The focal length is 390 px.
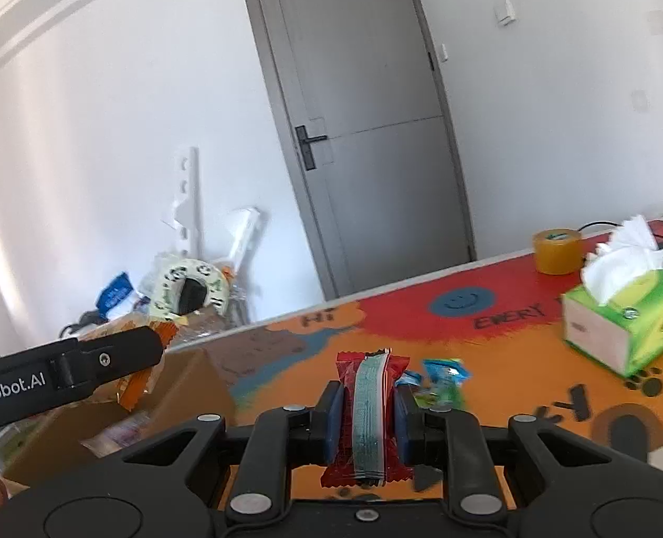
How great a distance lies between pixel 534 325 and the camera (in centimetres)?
39.6

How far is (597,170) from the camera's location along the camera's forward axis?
81.6 cm

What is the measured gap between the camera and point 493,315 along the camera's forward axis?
44.3 centimetres

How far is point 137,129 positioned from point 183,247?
26.66 inches

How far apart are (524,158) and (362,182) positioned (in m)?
0.854

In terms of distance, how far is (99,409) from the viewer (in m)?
0.344

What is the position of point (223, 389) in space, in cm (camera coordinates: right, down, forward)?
(-10.3, 11.1, 34.7)

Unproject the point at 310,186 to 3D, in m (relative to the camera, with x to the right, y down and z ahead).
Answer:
(-0.105, -0.400, 1.879)

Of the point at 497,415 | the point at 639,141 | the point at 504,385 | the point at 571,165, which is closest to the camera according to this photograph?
the point at 497,415

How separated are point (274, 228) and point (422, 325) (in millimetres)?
1523

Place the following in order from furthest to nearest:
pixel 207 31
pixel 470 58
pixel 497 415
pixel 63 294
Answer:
pixel 63 294 > pixel 207 31 > pixel 470 58 > pixel 497 415

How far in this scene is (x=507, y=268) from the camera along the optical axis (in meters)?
0.558

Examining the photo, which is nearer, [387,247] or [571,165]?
[571,165]

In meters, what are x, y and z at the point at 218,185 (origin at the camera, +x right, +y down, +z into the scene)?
(-0.556, -0.414, 1.850)

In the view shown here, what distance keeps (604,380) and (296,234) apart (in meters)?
1.732

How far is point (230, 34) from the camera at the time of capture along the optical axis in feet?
5.393

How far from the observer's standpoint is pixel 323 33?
1.669m

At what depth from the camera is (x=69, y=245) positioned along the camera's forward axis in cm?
189.0

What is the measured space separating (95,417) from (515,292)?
0.530 metres

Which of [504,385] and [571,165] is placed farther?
[571,165]

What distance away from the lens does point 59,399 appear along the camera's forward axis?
96mm

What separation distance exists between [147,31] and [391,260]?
70.64 inches

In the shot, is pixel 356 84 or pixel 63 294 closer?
pixel 356 84
